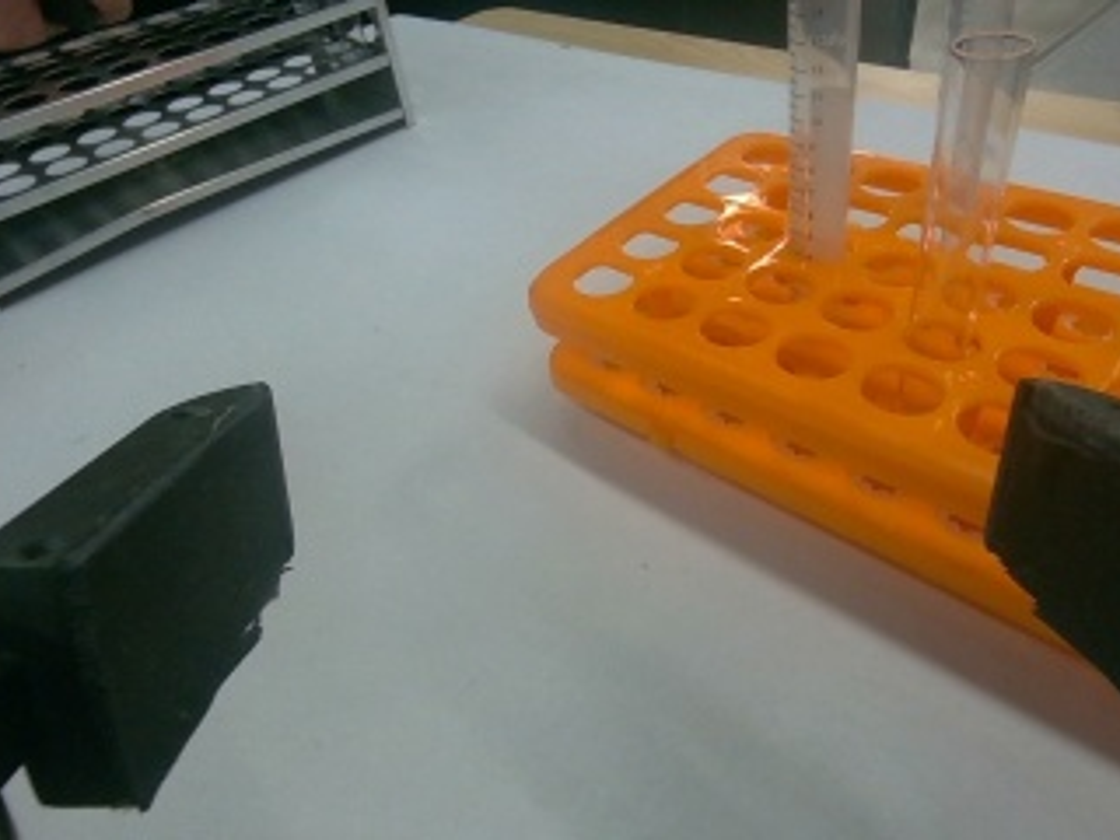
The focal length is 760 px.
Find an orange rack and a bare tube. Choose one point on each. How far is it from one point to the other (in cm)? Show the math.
Orange rack: pixel (736, 348), depth ≈ 19.1 cm
Bare tube: pixel (988, 61), depth ≈ 14.7 cm
Gap in the image plane ≈ 6.6 cm
Depth gap = 19.1 - 14.7 = 4.4 cm
Total distance = √(gap in the image plane² + depth gap²) = √(6.6² + 4.4²) = 7.9 cm
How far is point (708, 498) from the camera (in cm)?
22.0
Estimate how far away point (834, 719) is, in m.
0.169
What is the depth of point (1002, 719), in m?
0.164
